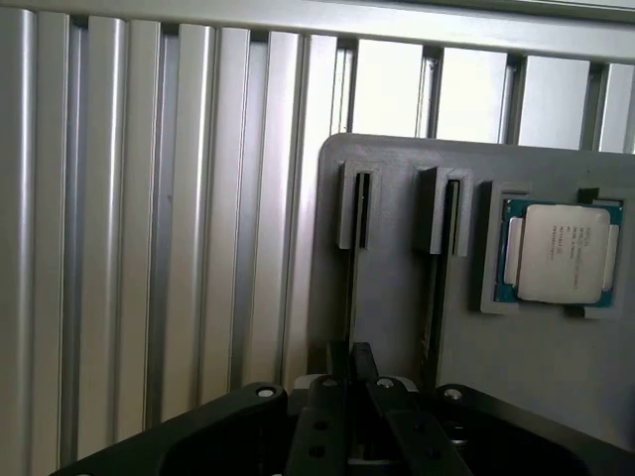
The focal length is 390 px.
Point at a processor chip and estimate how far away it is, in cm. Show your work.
Pixel: (561, 251)
Opposite edges: (501, 249), (614, 257)
Apparent span = √((614 − 501)² + (257 − 249)²) = 113 px
Real span ≈ 5.1 cm
Distance = focal length × real span ÷ apparent span = 390 × 5.1 ÷ 113 = 17.6 cm
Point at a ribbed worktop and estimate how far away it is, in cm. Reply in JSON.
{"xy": [150, 249], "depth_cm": 18.0}
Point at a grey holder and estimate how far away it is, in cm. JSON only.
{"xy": [526, 368], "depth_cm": 18.2}
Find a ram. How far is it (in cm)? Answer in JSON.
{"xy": [349, 298], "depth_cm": 17.0}
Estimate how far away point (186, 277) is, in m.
0.182
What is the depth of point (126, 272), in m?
0.181
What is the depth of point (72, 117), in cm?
17.6
